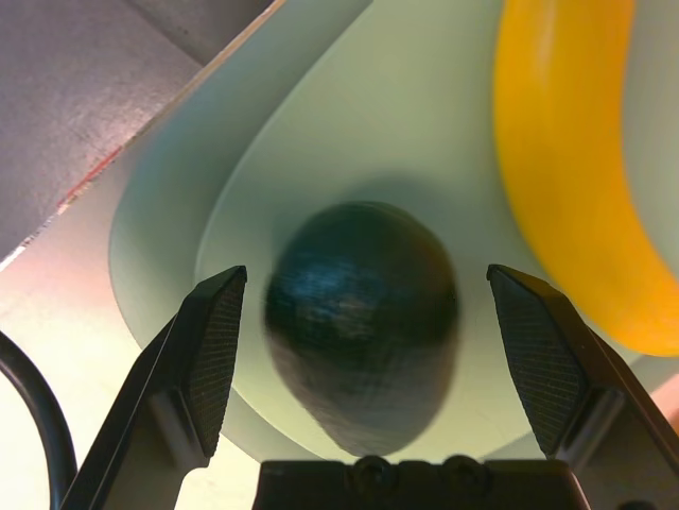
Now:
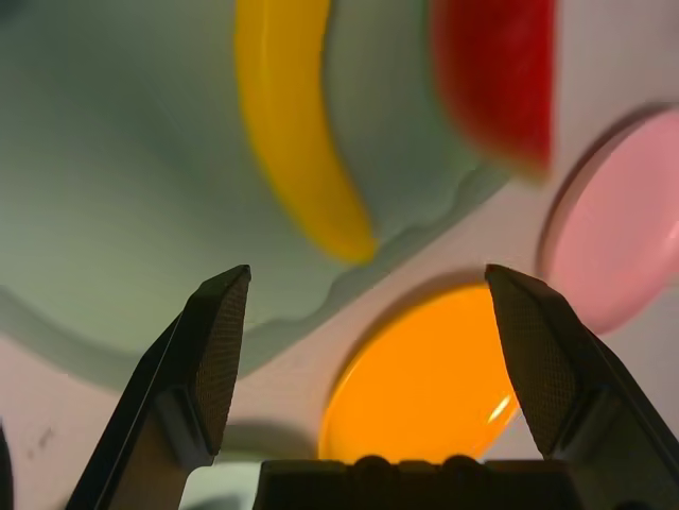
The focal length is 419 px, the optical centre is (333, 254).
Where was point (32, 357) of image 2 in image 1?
hidden
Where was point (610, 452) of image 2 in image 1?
on the gripper
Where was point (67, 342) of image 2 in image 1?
hidden
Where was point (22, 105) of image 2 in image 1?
[252, 214]
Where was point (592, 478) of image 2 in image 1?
on the gripper
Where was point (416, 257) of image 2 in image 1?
out of view
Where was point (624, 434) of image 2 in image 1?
on the gripper
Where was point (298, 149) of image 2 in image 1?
[572, 209]
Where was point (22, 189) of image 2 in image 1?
[254, 303]
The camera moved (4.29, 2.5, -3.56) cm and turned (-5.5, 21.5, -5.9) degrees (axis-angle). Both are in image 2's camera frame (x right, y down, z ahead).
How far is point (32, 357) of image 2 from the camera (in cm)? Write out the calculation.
In image 1: hidden, so can't triangulate
Depth ≈ 19.5 cm
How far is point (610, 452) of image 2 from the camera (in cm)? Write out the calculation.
In image 1: it moves with the camera, so can't triangulate
Depth ≈ 7.6 cm
